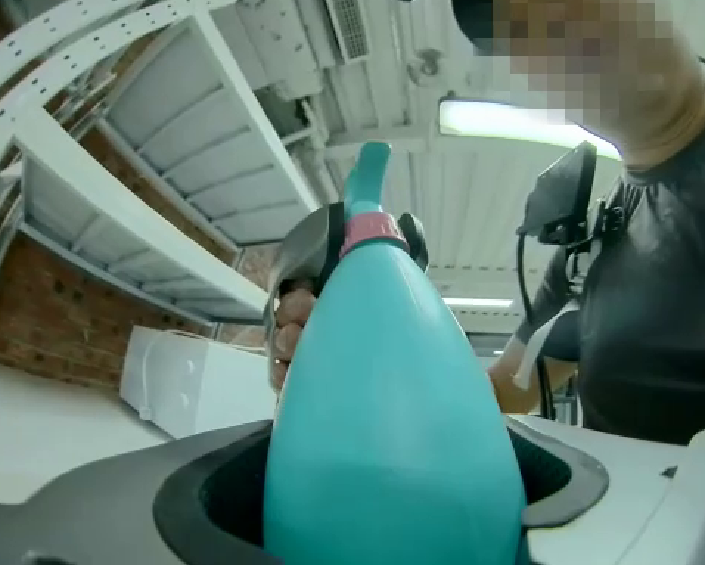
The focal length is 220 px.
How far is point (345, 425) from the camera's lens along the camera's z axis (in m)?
0.061

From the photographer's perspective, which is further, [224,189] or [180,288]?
[224,189]

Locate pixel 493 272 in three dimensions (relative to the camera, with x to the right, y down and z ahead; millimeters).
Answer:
(1942, -182, 2746)

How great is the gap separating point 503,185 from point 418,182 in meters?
0.754

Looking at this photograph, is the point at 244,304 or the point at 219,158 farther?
the point at 219,158

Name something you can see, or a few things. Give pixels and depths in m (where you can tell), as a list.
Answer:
- bottle (396, 449): 0.053 m
- collar (369, 233)

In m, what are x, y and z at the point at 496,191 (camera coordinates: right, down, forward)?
(1.244, -0.855, 1.696)

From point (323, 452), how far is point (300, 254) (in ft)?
0.258

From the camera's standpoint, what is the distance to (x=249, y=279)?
1.452 m

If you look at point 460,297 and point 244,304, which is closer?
point 244,304

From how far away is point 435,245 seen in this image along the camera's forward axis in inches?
101.64

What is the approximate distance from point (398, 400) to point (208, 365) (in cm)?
53.8

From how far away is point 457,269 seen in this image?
291.6cm

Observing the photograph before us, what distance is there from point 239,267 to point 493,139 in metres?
1.613

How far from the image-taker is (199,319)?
1.001 m

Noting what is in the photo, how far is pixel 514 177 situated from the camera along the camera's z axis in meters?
1.519

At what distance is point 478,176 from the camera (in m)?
1.631

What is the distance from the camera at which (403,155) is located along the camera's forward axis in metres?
1.667
